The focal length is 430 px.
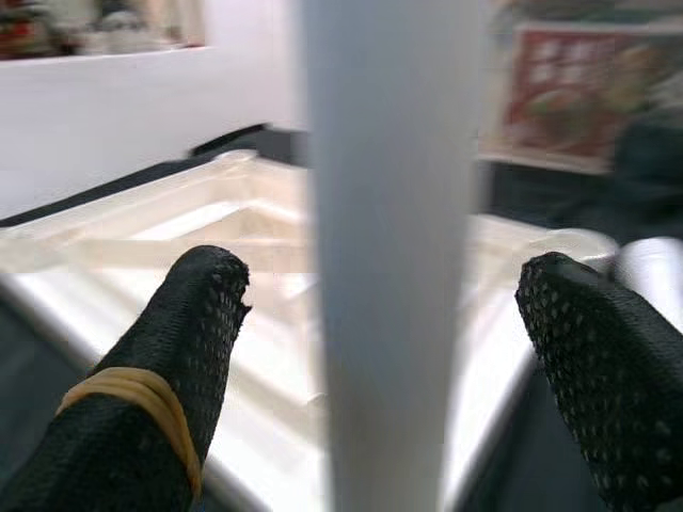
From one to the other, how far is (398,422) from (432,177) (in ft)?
0.159

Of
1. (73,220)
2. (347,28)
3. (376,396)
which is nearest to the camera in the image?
(347,28)

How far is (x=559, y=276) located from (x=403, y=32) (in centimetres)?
5.6

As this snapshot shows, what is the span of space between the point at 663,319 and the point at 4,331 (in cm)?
43.3

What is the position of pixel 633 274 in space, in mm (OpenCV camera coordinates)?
(224, 17, 327)

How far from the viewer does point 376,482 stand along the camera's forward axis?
92 millimetres

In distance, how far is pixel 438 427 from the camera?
88 mm

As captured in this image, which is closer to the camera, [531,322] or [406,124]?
[406,124]

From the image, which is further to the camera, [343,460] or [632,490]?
[343,460]

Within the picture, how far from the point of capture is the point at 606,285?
7.9cm

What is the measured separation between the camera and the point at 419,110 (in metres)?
0.062

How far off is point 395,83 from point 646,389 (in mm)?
57

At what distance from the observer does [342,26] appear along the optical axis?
0.200 feet

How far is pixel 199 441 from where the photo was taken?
2.61 inches

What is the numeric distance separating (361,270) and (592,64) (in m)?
0.688

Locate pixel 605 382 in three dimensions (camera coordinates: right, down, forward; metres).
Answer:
(0.043, 0.021, 0.069)

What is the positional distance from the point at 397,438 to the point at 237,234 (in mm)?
395

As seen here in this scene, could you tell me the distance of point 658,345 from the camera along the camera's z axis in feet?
0.211

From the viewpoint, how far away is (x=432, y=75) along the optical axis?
0.060 m

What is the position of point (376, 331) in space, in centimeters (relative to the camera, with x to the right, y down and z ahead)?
(0.6, 1.4, 7.5)

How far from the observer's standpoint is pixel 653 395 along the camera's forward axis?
6.1cm

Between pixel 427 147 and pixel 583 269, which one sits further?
pixel 583 269

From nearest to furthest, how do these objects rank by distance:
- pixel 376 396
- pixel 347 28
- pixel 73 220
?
pixel 347 28 → pixel 376 396 → pixel 73 220
